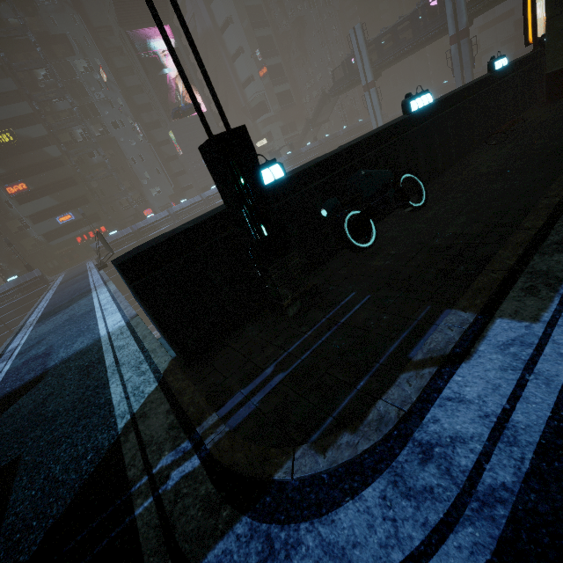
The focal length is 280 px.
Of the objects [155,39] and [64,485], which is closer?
[64,485]

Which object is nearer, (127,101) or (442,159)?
(442,159)

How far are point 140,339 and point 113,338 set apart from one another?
1.32m

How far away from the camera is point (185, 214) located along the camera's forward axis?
45250mm

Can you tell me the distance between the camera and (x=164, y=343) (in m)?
5.95

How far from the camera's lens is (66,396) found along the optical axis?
560cm

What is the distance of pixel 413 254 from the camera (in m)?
5.09

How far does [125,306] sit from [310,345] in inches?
327

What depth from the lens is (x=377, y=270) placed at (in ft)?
16.7

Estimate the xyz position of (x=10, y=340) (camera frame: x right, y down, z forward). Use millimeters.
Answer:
(-12199, 2678, 12695)

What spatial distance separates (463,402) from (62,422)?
594 cm

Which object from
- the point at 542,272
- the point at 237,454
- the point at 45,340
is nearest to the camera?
the point at 237,454

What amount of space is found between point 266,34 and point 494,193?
84315 millimetres

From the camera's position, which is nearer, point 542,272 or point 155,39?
point 542,272

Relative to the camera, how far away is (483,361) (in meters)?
2.73

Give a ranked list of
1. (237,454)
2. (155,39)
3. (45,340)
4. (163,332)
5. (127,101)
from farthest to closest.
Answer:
(155,39)
(127,101)
(45,340)
(163,332)
(237,454)

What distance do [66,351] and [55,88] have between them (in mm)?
55973

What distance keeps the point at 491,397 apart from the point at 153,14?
5.47 m

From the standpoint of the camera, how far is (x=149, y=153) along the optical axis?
52.1 metres

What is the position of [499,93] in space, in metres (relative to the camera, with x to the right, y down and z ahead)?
(8.03, -6.93, 10.38)

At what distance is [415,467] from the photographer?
2.17 meters

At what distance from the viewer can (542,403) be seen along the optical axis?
7.25 feet

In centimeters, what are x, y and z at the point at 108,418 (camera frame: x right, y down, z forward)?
(-268, 212, 436)
